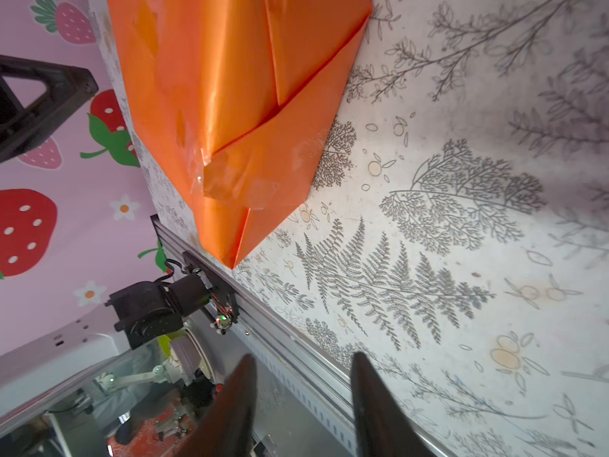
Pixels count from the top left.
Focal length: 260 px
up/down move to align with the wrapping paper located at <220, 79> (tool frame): Up: 0.090m.
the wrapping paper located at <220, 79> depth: 0.095m.
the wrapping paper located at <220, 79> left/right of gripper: Left.
